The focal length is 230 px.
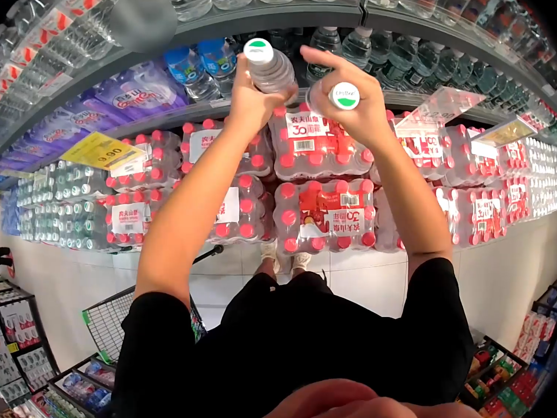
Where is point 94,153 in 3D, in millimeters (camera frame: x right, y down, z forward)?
(-452, -143, 416)

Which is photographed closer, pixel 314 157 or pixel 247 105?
pixel 247 105

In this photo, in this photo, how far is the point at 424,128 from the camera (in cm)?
48.5

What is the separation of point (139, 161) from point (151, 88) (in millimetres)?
231

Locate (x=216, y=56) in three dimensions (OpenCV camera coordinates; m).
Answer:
(-0.108, -0.296, 0.354)

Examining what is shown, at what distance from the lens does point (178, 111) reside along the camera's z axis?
1.691ft

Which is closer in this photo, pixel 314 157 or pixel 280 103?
pixel 280 103

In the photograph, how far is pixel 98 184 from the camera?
56.8 centimetres

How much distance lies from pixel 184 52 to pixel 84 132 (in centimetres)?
47.7

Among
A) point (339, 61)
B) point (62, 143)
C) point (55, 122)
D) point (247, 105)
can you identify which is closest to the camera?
point (339, 61)

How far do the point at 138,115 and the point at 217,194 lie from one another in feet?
1.344

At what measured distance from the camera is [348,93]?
218 millimetres

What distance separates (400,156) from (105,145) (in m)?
0.589

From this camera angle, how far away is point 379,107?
9.15 inches

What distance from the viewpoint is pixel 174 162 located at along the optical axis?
616 millimetres

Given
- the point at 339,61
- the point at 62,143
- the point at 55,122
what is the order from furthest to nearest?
the point at 62,143
the point at 55,122
the point at 339,61

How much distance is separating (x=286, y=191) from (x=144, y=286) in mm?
354

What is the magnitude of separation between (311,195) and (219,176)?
0.239 meters

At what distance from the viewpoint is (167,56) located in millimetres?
331

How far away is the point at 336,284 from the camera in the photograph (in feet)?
5.198

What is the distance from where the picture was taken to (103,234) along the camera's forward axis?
58.0 centimetres

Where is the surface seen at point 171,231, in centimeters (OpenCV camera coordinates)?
(-14.3, 3.1, 28.1)
